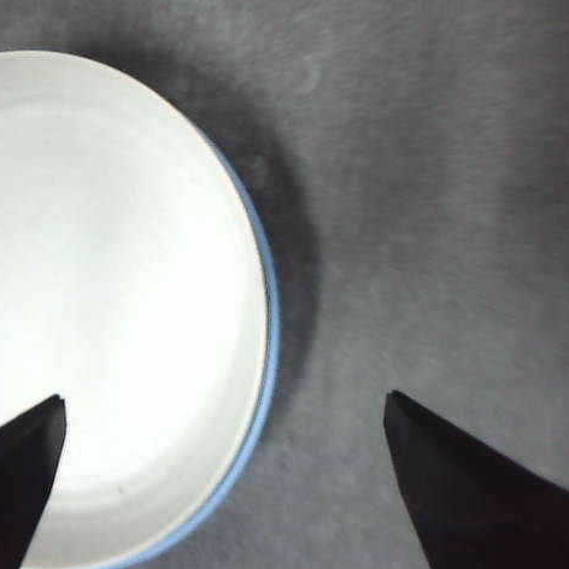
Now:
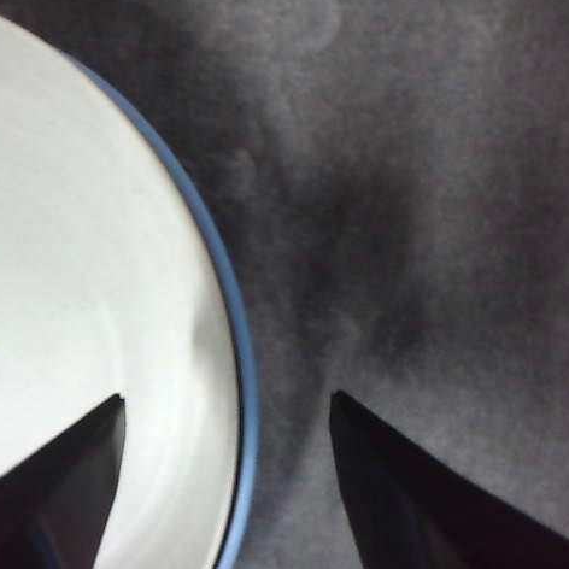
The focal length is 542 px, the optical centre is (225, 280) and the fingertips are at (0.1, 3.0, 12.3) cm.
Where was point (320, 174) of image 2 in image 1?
[310, 170]
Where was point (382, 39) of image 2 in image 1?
[347, 85]
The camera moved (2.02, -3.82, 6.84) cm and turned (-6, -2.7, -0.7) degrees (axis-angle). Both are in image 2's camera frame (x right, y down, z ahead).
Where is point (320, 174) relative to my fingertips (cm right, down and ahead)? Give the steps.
Match in image 1: (310, 170)
Lens distortion: small
Corrected for the turn = (310, 170) rotated by (6, 2.7, 0.7) degrees = (341, 109)
Disparity in y = 109 - 174 = -65 px
Pixels from centre = 109 - 280 = -171 px
Depth = (focal length * move down - pixels from centre * move ahead) / disparity = (542 * (-3.82) - (-171) * 6.84) / (-65) = (-2070.44 - (-1169.64)) / (-65) = -900.8 / (-65) = 13.9 cm
Right of the camera = (x - centre x) * depth / focal length = (320 - 225) * 13.9 / 542 = 2.4 cm
Down from the camera = (y - centre y) * depth / focal length = (174 - 280) * 13.9 / 542 = -2.7 cm
From the fingertips = (right, down, depth) - fingertips = (2.4, -2.7, 13.9) - (0.1, 3.0, 12.3) = (2.3, -5.7, 1.6) cm
Between the fingers? no
